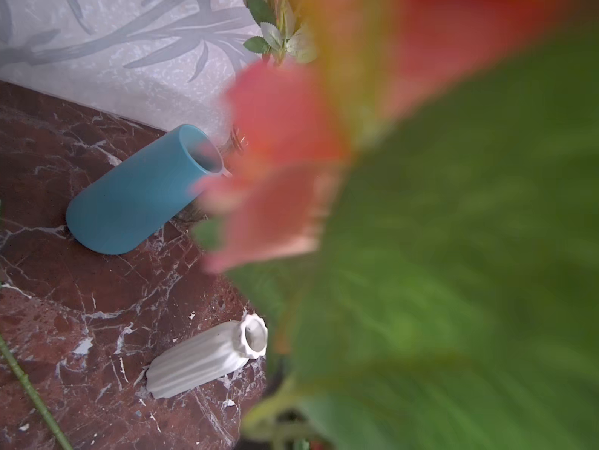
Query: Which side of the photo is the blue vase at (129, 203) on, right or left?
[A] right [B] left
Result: B
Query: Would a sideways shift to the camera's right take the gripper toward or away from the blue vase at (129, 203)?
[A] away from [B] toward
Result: A
